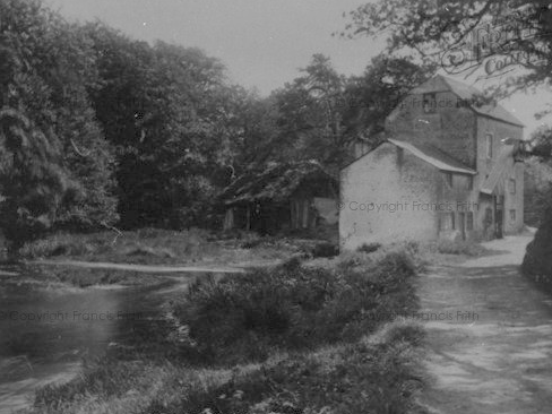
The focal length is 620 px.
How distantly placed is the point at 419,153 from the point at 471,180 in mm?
4328

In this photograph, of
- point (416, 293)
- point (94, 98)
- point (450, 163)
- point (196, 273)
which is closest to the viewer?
point (416, 293)

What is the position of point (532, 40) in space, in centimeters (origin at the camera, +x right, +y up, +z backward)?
(553, 361, -1366)

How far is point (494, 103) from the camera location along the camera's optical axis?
16.7m

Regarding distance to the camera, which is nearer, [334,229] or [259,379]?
[259,379]

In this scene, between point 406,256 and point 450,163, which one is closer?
point 406,256

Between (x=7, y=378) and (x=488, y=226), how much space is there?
87.5 feet

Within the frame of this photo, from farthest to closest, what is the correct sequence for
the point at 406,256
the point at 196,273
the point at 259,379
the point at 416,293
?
the point at 196,273 > the point at 406,256 > the point at 416,293 > the point at 259,379

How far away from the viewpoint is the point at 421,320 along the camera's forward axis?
10.8 m

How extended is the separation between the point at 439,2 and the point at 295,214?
25146mm

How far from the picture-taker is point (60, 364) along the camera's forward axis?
12.3 m

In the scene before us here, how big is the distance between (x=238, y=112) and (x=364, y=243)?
21.4 meters

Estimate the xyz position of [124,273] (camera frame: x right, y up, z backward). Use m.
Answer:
(-6.07, -2.66, -24.92)

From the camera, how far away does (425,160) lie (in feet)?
88.9

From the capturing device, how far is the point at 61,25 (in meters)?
28.8

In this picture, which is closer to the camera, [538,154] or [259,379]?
[259,379]

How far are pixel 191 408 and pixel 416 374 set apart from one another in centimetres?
279

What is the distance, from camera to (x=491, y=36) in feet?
44.5

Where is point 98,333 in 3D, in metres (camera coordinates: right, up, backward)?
(-4.30, -3.06, -15.03)

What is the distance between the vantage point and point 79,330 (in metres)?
15.3

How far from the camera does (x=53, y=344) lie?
547 inches

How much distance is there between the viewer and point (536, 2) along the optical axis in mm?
11576

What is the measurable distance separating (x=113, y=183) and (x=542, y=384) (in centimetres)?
3052
